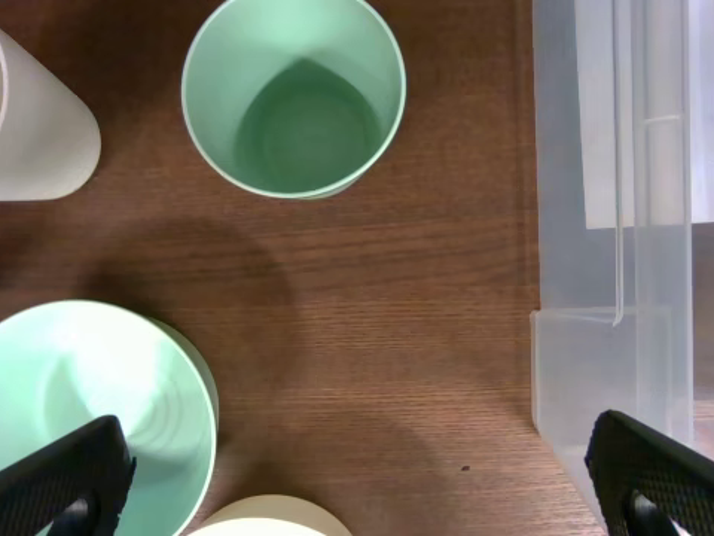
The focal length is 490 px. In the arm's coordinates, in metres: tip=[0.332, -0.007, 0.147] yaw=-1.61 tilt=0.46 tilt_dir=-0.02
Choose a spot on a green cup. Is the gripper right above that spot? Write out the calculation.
Green cup: pixel (295, 73)
Where the gripper would land: (365, 335)
Gap right in the picture ≈ -0.034 m
Gap up in the picture ≈ 0.128 m
Picture right, in the arm's axes = (cos(yaw), sin(yaw)) = (cos(-1.61), sin(-1.61)) = (-0.039, -0.999)
Picture up, in the arm's axes = (-sin(yaw), cos(yaw)) = (0.999, -0.039)
Move = gap right × picture right + gap up × picture up = -0.034 × (-0.039, -0.999) + 0.128 × (0.999, -0.039) = (0.129, 0.029) m
Goal = tip + move = (0.332, -0.007) + (0.129, 0.029) = (0.461, 0.022) m
Distance to move = √(0.129² + 0.029²) = 0.132 m
Lined up (within 0.02 m)? 0.132 ≥ 0.02, so no
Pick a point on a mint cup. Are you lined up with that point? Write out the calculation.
Mint cup: pixel (76, 362)
Where the gripper would land: (365, 335)
Gap right in the picture ≈ -0.151 m
Gap up in the picture ≈ -0.015 m
Picture right, in the arm's axes = (cos(yaw), sin(yaw)) = (cos(-1.61), sin(-1.61)) = (-0.039, -0.999)
Picture up, in the arm's axes = (-sin(yaw), cos(yaw)) = (0.999, -0.039)
Move = gap right × picture right + gap up × picture up = -0.151 × (-0.039, -0.999) + (-0.015) × (0.999, -0.039) = (-0.009, 0.151) m
Goal = tip + move = (0.332, -0.007) + (-0.009, 0.151) = (0.323, 0.144) m
Distance to move = √((-0.009)² + 0.151²) = 0.151 m
Lined up (within 0.02 m)? 0.151 ≥ 0.02, so no
